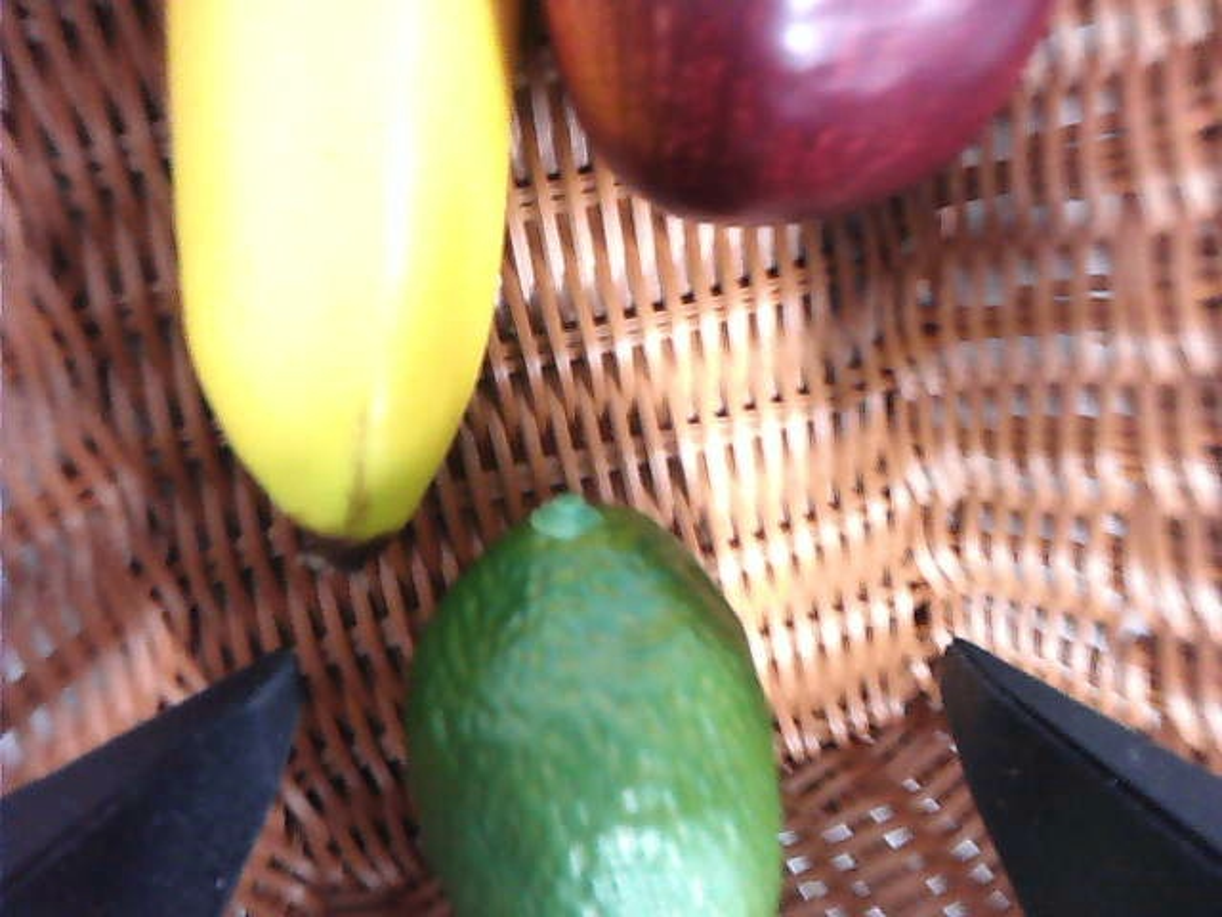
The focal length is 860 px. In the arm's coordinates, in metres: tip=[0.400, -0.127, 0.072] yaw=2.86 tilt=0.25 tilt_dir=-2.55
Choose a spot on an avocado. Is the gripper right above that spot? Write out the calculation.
Avocado: at (594, 723)
Going straight down, the gripper lands at: (632, 667)
Offset right in the image ≈ -0.007 m
Offset up in the image ≈ -0.001 m
Image right, in the arm's axes = (cos(yaw), sin(yaw)) = (cos(2.86), sin(2.86)) = (-0.961, 0.278)
Image up, in the arm's axes = (-sin(yaw), cos(yaw)) = (-0.278, -0.961)
Move = offset right × image right + offset up × image up = -0.007 × (-0.961, 0.278) + (-0.001) × (-0.278, -0.961) = (0.007, -0.001) m
Goal = tip + move = (0.400, -0.127) + (0.007, -0.001) = (0.407, -0.128) m
Length of the move = √(0.007² + (-0.001)²) = 0.007 m
Lined up (within 0.02 m)? 0.007 < 0.02, so yes
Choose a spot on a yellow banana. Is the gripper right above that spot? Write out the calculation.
Yellow banana: at (338, 247)
Going straight down, the gripper lands at: (632, 667)
Offset right in the image ≈ -0.036 m
Offset up in the image ≈ 0.058 m
Image right, in the arm's axes = (cos(yaw), sin(yaw)) = (cos(2.86), sin(2.86)) = (-0.961, 0.278)
Image up, in the arm's axes = (-sin(yaw), cos(yaw)) = (-0.278, -0.961)
Move = offset right × image right + offset up × image up = -0.036 × (-0.961, 0.278) + 0.058 × (-0.278, -0.961) = (0.018, -0.066) m
Goal = tip + move = (0.400, -0.127) + (0.018, -0.066) = (0.418, -0.193) m
Length of the move = √(0.018² + (-0.066)²) = 0.068 m
Lined up (within 0.02 m)? 0.068 ≥ 0.02, so no
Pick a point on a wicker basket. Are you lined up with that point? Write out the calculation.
Wicker basket: at (802, 497)
Going straight down, the gripper lands at: (632, 667)
Offset right in the image ≈ 0.040 m
Offset up in the image ≈ 0.015 m
Image right, in the arm's axes = (cos(yaw), sin(yaw)) = (cos(2.86), sin(2.86)) = (-0.961, 0.278)
Image up, in the arm's axes = (-sin(yaw), cos(yaw)) = (-0.278, -0.961)
Move = offset right × image right + offset up × image up = 0.040 × (-0.961, 0.278) + 0.015 × (-0.278, -0.961) = (-0.043, -0.003) m
Goal = tip + move = (0.400, -0.127) + (-0.043, -0.003) = (0.357, -0.130) m
Length of the move = √((-0.043)² + (-0.003)²) = 0.043 m
Lined up (within 0.02 m)? 0.043 ≥ 0.02, so no
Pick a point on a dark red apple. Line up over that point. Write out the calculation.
Dark red apple: at (795, 86)
Going straight down, the gripper lands at: (632, 667)
Offset right in the image ≈ 0.016 m
Offset up in the image ≈ 0.074 m
Image right, in the arm's axes = (cos(yaw), sin(yaw)) = (cos(2.86), sin(2.86)) = (-0.961, 0.278)
Image up, in the arm's axes = (-sin(yaw), cos(yaw)) = (-0.278, -0.961)
Move = offset right × image right + offset up × image up = 0.016 × (-0.961, 0.278) + 0.074 × (-0.278, -0.961) = (-0.036, -0.067) m
Goal = tip + move = (0.400, -0.127) + (-0.036, -0.067) = (0.364, -0.194) m
Length of the move = √((-0.036)² + (-0.067)²) = 0.076 m
Lined up to begin with (within 0.02 m)? 0.076 ≥ 0.02, so no
